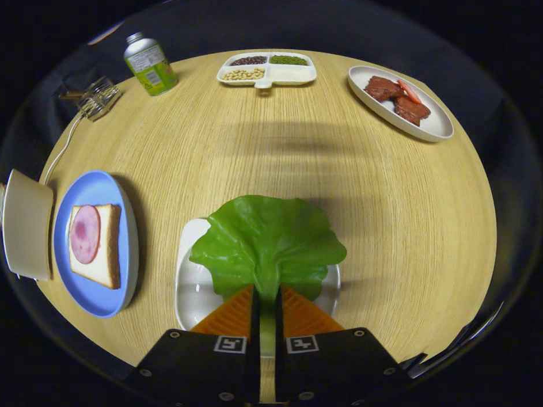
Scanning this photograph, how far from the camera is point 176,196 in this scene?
0.186 m

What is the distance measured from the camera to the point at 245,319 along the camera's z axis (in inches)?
3.49

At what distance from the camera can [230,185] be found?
0.613 feet

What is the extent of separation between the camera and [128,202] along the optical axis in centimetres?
15.8

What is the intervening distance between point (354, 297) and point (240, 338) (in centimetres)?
12.8

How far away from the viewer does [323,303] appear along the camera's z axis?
13.4 cm

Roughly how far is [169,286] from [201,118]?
9.37 inches

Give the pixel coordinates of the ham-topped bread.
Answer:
(96, 243)

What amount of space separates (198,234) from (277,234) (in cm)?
7.1

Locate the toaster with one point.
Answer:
(26, 224)

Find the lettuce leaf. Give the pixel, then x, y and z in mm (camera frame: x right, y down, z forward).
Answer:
(266, 238), at (-3, 30, 140)

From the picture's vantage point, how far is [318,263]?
13.9 cm

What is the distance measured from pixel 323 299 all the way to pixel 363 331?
7.5 centimetres

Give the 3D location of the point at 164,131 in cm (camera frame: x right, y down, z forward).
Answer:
(-14.8, -11.7, 21.6)

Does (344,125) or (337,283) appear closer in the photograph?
(337,283)

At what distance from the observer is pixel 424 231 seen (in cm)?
16.2

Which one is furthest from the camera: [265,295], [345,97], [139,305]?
[345,97]

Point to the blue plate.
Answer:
(93, 299)

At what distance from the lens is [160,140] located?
8.35 inches

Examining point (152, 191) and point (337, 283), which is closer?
point (337, 283)

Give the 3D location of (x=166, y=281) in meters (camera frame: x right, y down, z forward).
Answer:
(-0.108, 0.090, 0.156)
